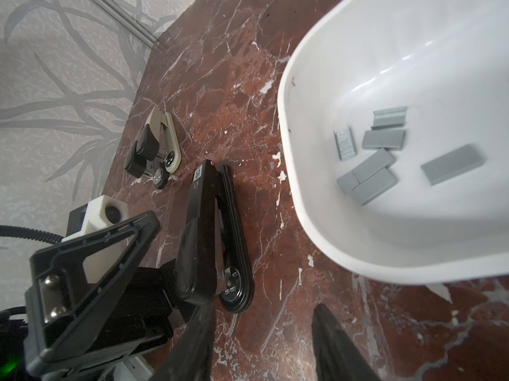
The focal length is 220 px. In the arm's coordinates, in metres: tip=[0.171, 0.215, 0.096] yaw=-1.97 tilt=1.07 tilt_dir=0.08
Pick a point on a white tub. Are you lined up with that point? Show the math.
White tub: pixel (431, 53)
Where the gripper would land if lowered straight down: (337, 305)
Error right in the image ≈ 0.098 m
Error up in the image ≈ 0.160 m
Image right, in the arm's axes = (cos(yaw), sin(yaw)) = (cos(-1.97), sin(-1.97)) = (-0.389, -0.921)
Image up, in the arm's axes = (-sin(yaw), cos(yaw)) = (0.921, -0.389)
Move = error right · image right + error up · image up = 0.098 · (-0.389, -0.921) + 0.160 · (0.921, -0.389) = (0.109, -0.152) m
Goal = tip + move = (0.171, 0.215) + (0.109, -0.152) = (0.280, 0.063) m
Distance to move = √(0.109² + (-0.152)²) = 0.187 m
Lined up (within 0.02 m)? 0.187 ≥ 0.02, so no
